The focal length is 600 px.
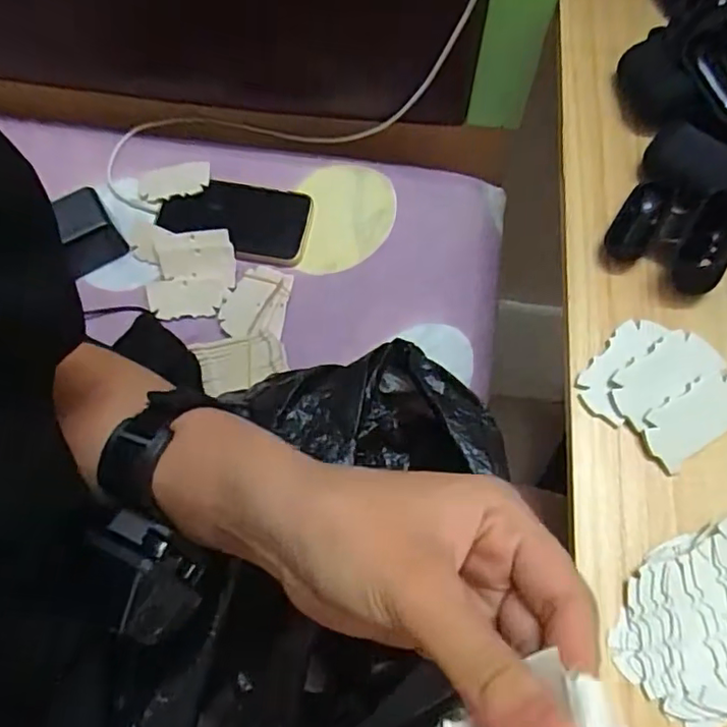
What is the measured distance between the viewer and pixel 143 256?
0.573 meters

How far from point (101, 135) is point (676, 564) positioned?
644 mm

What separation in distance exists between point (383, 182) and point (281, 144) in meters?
0.139

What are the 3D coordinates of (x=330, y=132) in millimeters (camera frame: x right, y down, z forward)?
(-33, -232, 603)

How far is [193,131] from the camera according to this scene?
63.9 cm

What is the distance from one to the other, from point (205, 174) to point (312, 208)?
0.111 meters

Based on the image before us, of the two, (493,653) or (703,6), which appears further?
(703,6)

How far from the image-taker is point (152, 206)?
0.590 meters

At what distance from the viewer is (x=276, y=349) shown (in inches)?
20.39

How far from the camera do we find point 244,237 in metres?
0.567

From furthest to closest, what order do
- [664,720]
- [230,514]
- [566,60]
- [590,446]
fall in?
1. [566,60]
2. [590,446]
3. [664,720]
4. [230,514]

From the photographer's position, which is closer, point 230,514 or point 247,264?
point 230,514

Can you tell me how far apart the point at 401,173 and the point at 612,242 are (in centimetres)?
27.6

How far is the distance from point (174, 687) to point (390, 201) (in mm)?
426

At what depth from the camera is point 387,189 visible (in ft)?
1.851

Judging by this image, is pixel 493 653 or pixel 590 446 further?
pixel 590 446

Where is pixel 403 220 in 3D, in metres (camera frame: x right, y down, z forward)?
(0.038, -0.136, 0.571)

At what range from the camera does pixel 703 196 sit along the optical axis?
1.204 ft

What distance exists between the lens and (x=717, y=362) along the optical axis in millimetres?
342

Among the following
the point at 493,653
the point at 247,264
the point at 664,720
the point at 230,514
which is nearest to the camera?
the point at 493,653

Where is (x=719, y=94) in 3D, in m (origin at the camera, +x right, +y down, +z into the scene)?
(0.225, -0.170, 0.379)

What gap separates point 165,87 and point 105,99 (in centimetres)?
8.0

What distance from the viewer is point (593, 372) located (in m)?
0.344
